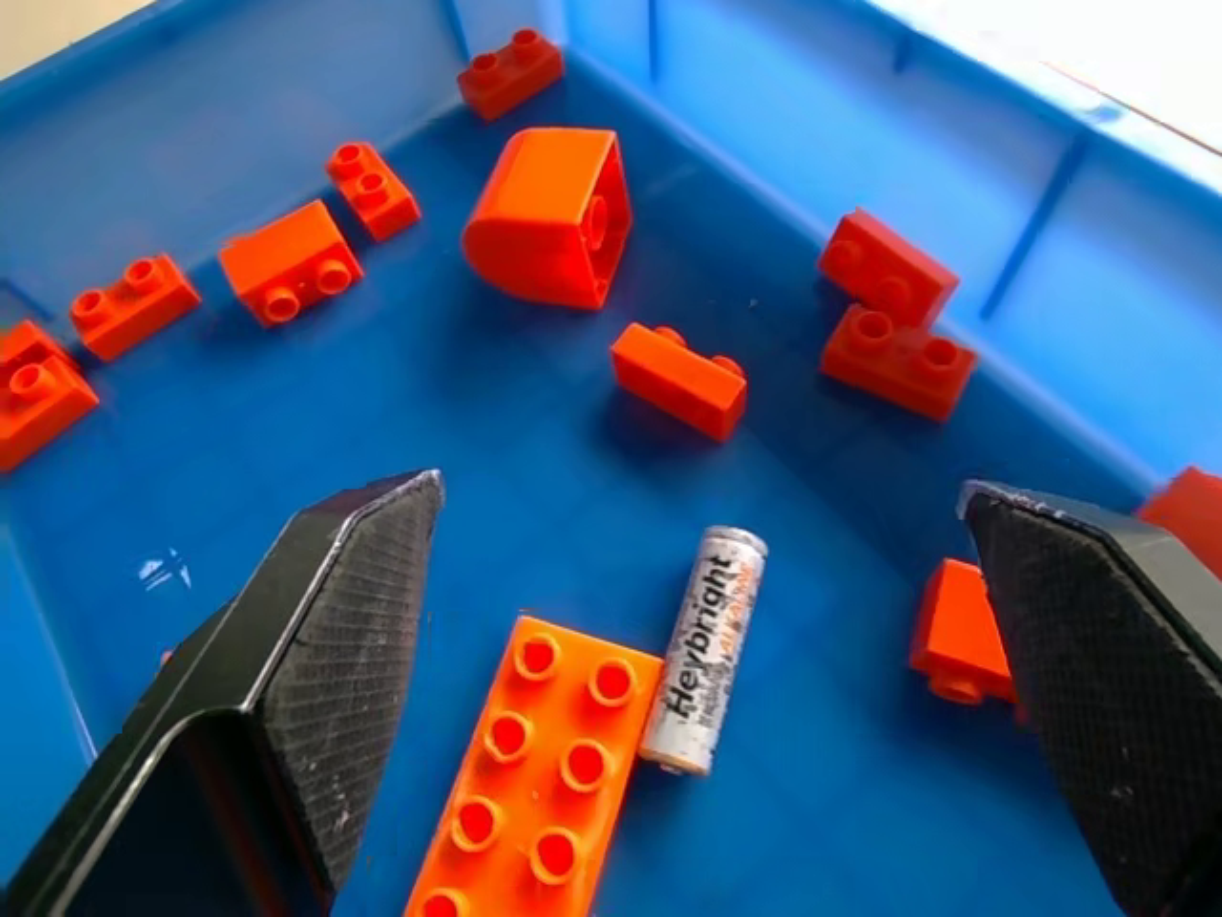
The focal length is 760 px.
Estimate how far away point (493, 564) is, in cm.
17.0
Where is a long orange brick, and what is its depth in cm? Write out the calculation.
Location: (512, 767)
Opposite edges: (462, 764), (620, 815)
Span in pixels = √((620 - 462)² + (815 - 764)²) = 166 px
Actual span ≈ 3.1 cm
Distance = focal length · actual span / span in pixels = 760 · 3.1 / 166 = 14.2 cm
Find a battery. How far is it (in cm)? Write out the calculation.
Location: (701, 652)
Opposite edges: (672, 769), (738, 527)
Span in pixels = √((738 - 672)² + (769 - 527)²) = 251 px
Actual span ≈ 4.8 cm
Distance = focal length · actual span / span in pixels = 760 · 4.8 / 251 = 14.5 cm
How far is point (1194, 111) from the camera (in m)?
0.219
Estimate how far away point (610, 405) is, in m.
0.185
